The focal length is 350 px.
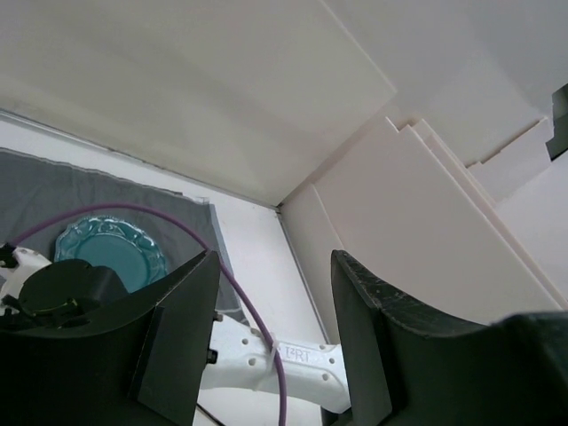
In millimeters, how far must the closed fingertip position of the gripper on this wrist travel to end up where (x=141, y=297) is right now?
67

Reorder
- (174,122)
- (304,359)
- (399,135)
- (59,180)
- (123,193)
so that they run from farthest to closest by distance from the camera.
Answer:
(399,135) → (174,122) → (123,193) → (59,180) → (304,359)

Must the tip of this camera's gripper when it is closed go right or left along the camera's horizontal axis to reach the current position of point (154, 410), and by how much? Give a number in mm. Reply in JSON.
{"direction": "left", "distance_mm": 25}

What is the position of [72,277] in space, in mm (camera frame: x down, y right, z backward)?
(51, -184, -296)

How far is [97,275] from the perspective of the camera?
29.9 centimetres

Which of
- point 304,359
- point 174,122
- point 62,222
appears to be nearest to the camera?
point 304,359

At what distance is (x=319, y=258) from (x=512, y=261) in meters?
0.536

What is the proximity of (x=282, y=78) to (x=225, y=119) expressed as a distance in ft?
0.575

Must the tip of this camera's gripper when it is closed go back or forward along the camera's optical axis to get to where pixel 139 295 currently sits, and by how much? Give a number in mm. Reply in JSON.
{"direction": "back", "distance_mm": 56}

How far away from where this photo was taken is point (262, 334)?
0.384m

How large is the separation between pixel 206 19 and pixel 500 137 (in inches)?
51.19

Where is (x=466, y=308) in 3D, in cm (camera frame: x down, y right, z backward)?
(21.8, 43.3, -82.9)

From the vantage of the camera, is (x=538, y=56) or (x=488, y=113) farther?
(x=488, y=113)

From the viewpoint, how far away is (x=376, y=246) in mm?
1016

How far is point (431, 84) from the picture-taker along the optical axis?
104.0 cm

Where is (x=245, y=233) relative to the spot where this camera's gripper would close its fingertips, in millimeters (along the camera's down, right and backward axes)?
(30, -114, -865)

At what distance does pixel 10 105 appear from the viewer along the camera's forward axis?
67.7 centimetres

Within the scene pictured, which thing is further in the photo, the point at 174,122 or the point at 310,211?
the point at 310,211

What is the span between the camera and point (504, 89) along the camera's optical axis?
3.849 feet

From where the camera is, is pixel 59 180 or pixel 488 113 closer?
pixel 59 180

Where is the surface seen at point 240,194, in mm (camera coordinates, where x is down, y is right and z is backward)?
(-76, -152, -1140)

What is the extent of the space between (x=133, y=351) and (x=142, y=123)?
845 mm

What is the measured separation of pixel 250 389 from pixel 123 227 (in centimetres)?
46.6

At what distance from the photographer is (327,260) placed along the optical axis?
3.657ft

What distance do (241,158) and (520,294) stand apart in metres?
0.782

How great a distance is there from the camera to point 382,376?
70 millimetres

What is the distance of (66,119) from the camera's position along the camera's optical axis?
74.1 cm
